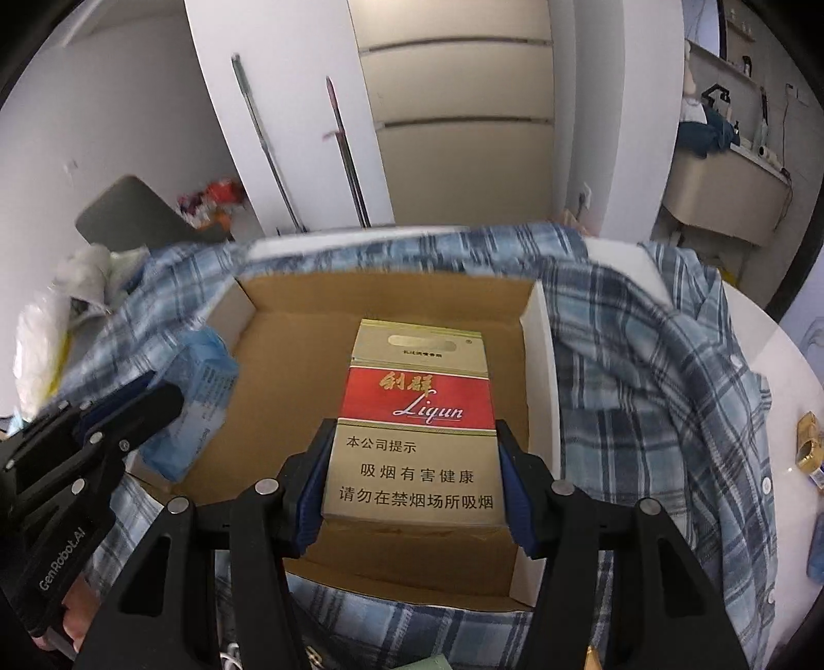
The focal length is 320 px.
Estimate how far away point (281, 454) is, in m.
0.177
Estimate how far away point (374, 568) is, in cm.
13.1
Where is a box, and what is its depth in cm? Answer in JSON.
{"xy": [416, 438], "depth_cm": 10.1}
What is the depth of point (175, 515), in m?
0.056
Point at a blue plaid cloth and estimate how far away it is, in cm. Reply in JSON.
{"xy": [665, 408], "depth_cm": 14.9}
